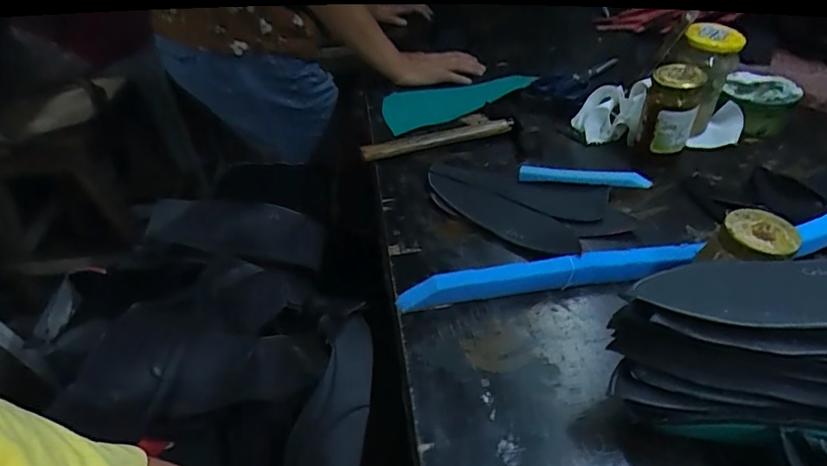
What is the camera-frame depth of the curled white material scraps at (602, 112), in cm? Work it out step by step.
Edge pixels: (571, 120), (640, 120)
Actual size parallel to the image plane: about 8.9 cm
Size in the image = 640 - 571 = 69 px
Focal length: about 500 px
Depth = focal length * actual size / size in the image = 500 * 8.9 / 69 = 64.5 cm
